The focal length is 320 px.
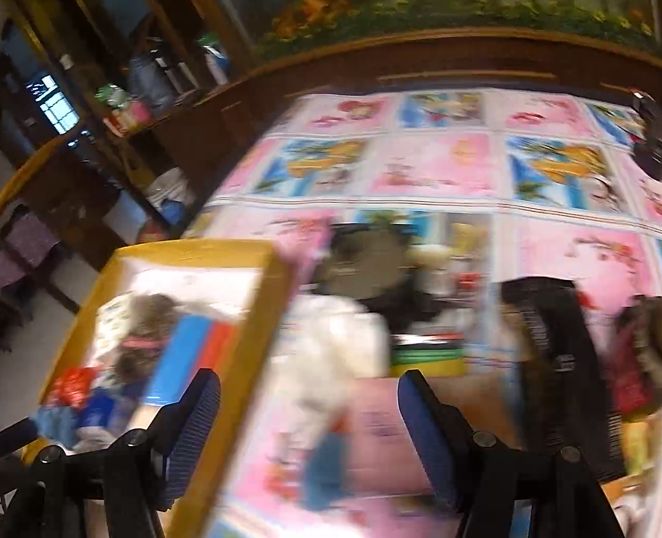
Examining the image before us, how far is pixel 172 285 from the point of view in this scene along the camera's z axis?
0.311 meters

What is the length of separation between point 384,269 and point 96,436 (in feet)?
0.840

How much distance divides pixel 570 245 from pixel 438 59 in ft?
3.353

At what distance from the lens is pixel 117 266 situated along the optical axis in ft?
1.067

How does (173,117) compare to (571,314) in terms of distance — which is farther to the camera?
(173,117)

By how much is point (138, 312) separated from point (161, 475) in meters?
0.214

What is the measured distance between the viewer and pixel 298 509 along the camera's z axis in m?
0.153

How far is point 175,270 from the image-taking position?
323 mm

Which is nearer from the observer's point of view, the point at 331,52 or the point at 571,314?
the point at 571,314

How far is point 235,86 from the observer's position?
1.219 metres

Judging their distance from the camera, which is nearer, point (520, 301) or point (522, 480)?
point (522, 480)

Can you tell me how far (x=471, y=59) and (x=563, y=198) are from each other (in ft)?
3.105

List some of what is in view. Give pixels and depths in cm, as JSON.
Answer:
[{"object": "cartoon-print cloth", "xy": [433, 164], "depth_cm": 32.2}]

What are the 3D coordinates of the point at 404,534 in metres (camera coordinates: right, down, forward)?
(0.044, 0.144, 0.128)

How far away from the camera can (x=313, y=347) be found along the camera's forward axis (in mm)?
158

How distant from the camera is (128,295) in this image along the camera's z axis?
0.969ft

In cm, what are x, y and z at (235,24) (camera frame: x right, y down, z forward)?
(-38.8, -108.2, 105.3)

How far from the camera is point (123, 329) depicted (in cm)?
26.2
